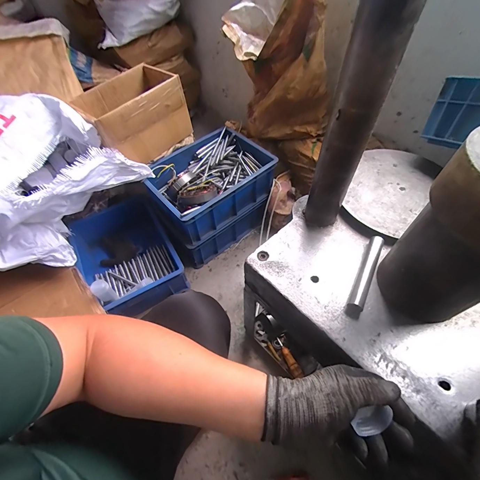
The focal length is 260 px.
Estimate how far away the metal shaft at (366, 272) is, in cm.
45.6
